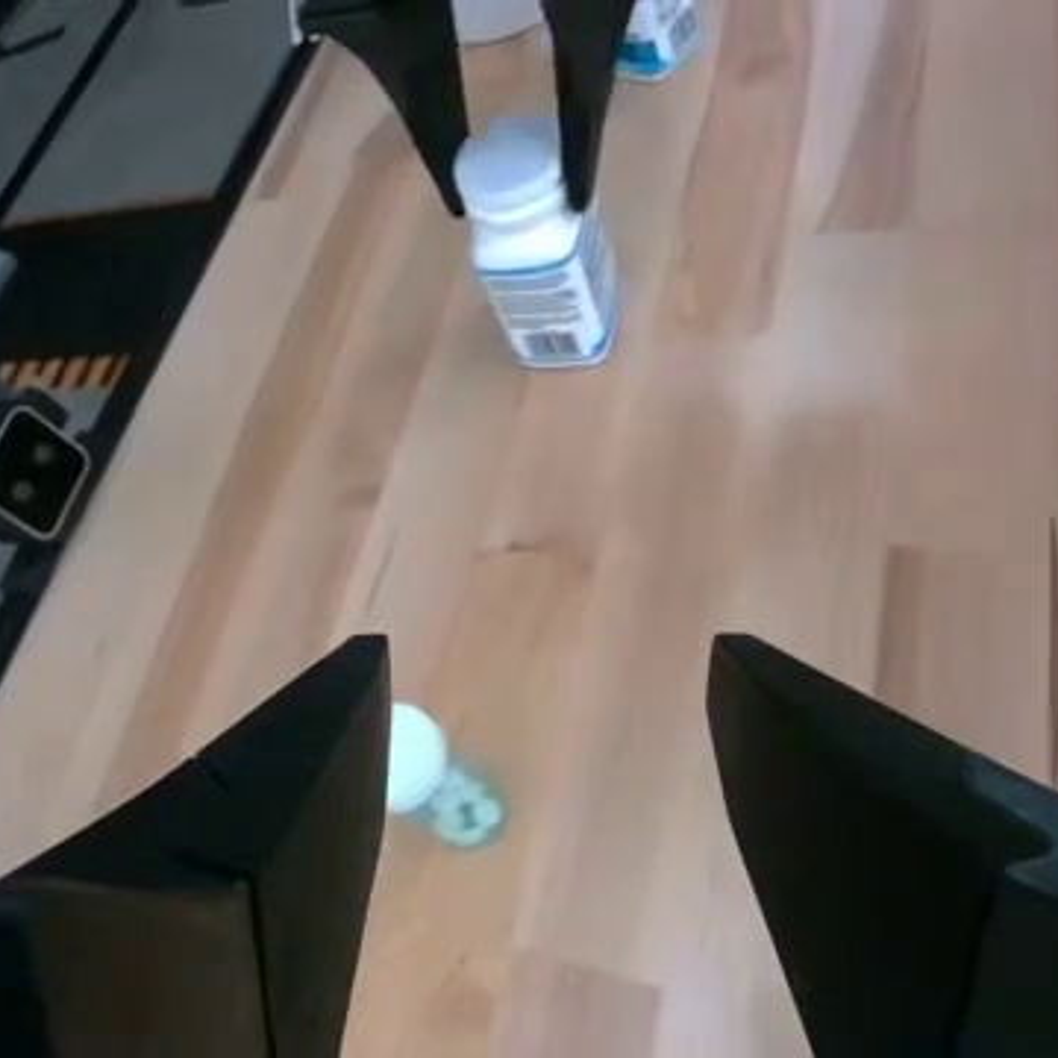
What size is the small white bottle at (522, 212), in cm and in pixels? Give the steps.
Actual size ≈ 9.1 cm
Edges: (485, 130), (590, 363)
Apparent size = √((590 - 485)² + (363 - 130)²) = 256 px
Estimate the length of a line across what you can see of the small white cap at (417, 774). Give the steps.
Actual size ≈ 2.4 cm
Edges: (415, 811), (421, 711)
Apparent size = √((421 - 415)² + (811 - 711)²) = 100 px
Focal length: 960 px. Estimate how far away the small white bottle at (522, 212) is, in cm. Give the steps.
Distance = focal length · actual size / apparent size = 960 · 9.1 / 256 = 34.1 cm
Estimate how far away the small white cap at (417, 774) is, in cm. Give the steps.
Distance = focal length · actual size / apparent size = 960 · 2.4 / 100 = 23.0 cm
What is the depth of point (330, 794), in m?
0.077
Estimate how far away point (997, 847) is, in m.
0.061
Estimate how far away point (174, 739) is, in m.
0.342
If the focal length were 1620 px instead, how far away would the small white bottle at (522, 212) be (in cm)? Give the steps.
Distance = focal length · actual size / apparent size = 1620 · 9.1 / 256 = 57.6 cm
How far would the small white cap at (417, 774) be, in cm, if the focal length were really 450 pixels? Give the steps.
Distance = focal length · actual size / apparent size = 450 · 2.4 / 100 = 10.8 cm
